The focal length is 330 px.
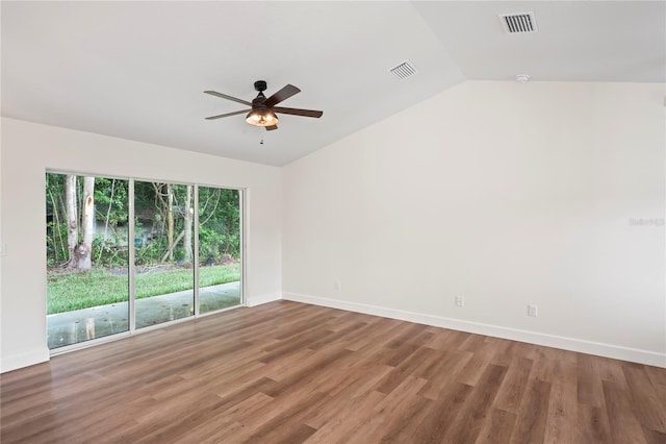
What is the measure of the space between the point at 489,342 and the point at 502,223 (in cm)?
148

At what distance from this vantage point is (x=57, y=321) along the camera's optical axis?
3.87 m

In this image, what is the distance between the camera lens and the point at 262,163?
5.97 metres

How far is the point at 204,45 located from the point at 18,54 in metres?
1.36

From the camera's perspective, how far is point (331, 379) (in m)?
3.13

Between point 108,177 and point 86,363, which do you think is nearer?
point 86,363

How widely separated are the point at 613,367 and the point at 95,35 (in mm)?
5511

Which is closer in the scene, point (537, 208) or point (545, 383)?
point (545, 383)

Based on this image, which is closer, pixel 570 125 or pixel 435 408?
pixel 435 408

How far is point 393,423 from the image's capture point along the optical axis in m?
2.46

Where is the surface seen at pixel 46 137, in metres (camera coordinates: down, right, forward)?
(-0.91, -3.08, 3.57)

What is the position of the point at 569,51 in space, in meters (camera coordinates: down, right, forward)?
(-1.57, 2.18, 3.05)

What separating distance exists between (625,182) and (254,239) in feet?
16.9

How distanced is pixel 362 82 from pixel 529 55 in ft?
5.55

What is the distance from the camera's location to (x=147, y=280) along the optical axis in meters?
4.64

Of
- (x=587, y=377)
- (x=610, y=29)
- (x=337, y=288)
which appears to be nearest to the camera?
(x=610, y=29)

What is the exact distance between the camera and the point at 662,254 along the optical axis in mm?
3389

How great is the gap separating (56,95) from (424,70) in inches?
148

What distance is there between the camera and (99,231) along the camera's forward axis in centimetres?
414

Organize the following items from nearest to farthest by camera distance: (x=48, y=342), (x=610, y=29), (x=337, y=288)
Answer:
(x=610, y=29), (x=48, y=342), (x=337, y=288)

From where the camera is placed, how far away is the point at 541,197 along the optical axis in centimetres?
397

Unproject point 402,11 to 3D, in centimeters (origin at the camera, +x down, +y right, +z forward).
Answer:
(-178, 59, 282)

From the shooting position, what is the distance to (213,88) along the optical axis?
3385 millimetres
